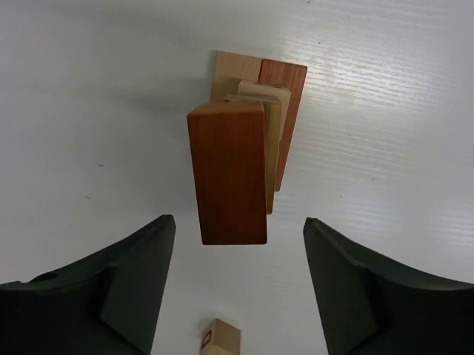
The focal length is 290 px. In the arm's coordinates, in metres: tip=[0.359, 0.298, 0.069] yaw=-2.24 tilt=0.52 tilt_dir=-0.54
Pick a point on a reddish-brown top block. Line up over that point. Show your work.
Reddish-brown top block: pixel (228, 173)
Going straight down, the gripper lands at: (236, 223)
Offset right in the image ≈ -0.002 m
Offset up in the image ≈ 0.033 m
Image right, in the arm's axes = (cos(yaw), sin(yaw)) = (cos(-2.24), sin(-2.24)) = (-0.620, -0.784)
Image up, in the arm's axes = (-sin(yaw), cos(yaw)) = (0.784, -0.620)
Move = offset right * image right + offset up * image up = -0.002 * (-0.620, -0.784) + 0.033 * (0.784, -0.620) = (0.027, -0.019) m
Target = tip + move = (0.359, 0.298) + (0.027, -0.019) = (0.386, 0.279) m
Distance to move = sqrt(0.027^2 + (-0.019)^2) = 0.033 m
Lined up already (within 0.02 m)? 0.033 >= 0.02, so no
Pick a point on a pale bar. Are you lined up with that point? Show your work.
Pale bar: pixel (235, 68)
Going straight down, the gripper lands at: (236, 223)
Offset right in the image ≈ -0.005 m
Offset up in the image ≈ 0.076 m
Image right, in the arm's axes = (cos(yaw), sin(yaw)) = (cos(-2.24), sin(-2.24)) = (-0.620, -0.784)
Image up, in the arm's axes = (-sin(yaw), cos(yaw)) = (0.784, -0.620)
Move = offset right * image right + offset up * image up = -0.005 * (-0.620, -0.784) + 0.076 * (0.784, -0.620) = (0.063, -0.043) m
Target = tip + move = (0.359, 0.298) + (0.063, -0.043) = (0.422, 0.255) m
Distance to move = sqrt(0.063^2 + (-0.043)^2) = 0.076 m
Lined up (within 0.02 m)? 0.076 >= 0.02, so no
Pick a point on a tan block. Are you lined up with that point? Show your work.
Tan block: pixel (276, 140)
Going straight down, the gripper lands at: (236, 223)
Offset right in the image ≈ 0.019 m
Offset up in the image ≈ 0.041 m
Image right, in the arm's axes = (cos(yaw), sin(yaw)) = (cos(-2.24), sin(-2.24)) = (-0.620, -0.784)
Image up, in the arm's axes = (-sin(yaw), cos(yaw)) = (0.784, -0.620)
Move = offset right * image right + offset up * image up = 0.019 * (-0.620, -0.784) + 0.041 * (0.784, -0.620) = (0.020, -0.040) m
Target = tip + move = (0.359, 0.298) + (0.020, -0.040) = (0.379, 0.258) m
Distance to move = sqrt(0.020^2 + (-0.040)^2) = 0.045 m
Lined up (within 0.02 m)? 0.045 >= 0.02, so no
